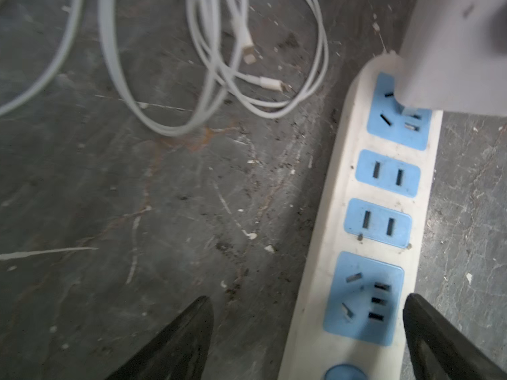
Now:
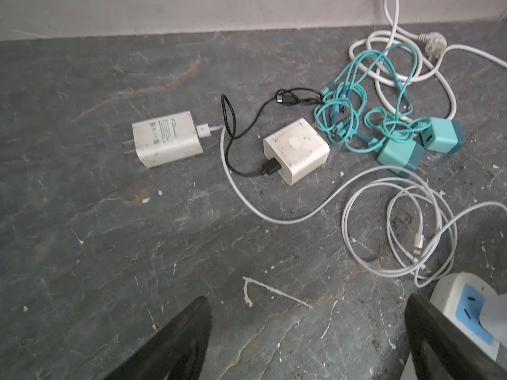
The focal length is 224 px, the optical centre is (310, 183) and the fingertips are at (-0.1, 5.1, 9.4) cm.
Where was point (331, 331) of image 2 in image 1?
[143, 265]
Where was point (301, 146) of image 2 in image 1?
out of view
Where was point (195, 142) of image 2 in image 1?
out of view
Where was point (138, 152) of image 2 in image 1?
out of view
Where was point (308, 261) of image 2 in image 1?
[61, 180]
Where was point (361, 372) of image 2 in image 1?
[208, 293]
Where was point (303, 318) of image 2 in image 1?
[85, 270]
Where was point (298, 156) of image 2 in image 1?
out of view
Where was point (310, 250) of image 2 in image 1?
[60, 158]
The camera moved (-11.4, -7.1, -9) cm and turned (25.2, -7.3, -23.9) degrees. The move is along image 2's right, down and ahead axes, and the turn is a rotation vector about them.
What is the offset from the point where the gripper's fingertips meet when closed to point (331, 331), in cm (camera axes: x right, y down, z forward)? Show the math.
Same point in image 1: (143, 265)
Lens distortion: small
Corrected for the turn = (143, 265) rotated by (-25.2, 7.3, 23.9) degrees = (114, 298)
Parallax in x = 114 - 331 = -217 px
Pixels from centre = 114 - 310 = -196 px
Depth = (focal length · move right - pixels from centre · move ahead) / parallax = (224 · (-11.4) - (-196) · (-9)) / (-217) = (-2553.6 - 1764) / (-217) = -4317.6 / (-217) = 19.9 cm
Right of the camera ≈ 1.9 cm
Down from the camera ≈ 12.4 cm
Offset = (right, down, depth) - fingertips = (1.9, 12.4, 19.9) - (-0.1, 5.1, 9.4) = (2.0, 7.3, 10.5) cm
Would the fingertips close on that exact spot? no
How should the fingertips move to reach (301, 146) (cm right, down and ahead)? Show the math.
Same point in image 1: out of view, so can't triangulate
Depth ≈ 25.1 cm
Right of the camera ≈ -1.0 cm
Down from the camera ≈ -3.9 cm
Offset = (right, down, depth) - fingertips = (-1.0, -3.9, 25.1) - (-0.1, 5.1, 9.4) = (-0.9, -9.0, 15.7) cm
Would the fingertips close on that exact spot? no
